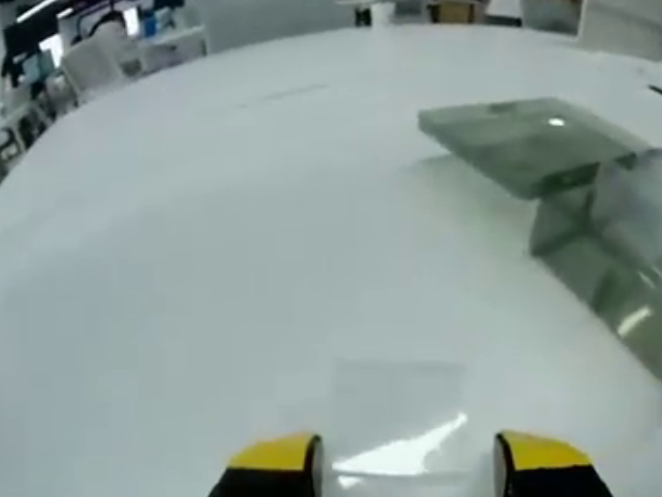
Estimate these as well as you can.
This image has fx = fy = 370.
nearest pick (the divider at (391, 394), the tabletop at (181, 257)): the divider
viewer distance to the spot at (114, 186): 33.2cm
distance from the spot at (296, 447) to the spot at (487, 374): 8.8cm
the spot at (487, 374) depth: 13.7cm
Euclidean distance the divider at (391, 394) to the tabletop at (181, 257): 15.9cm
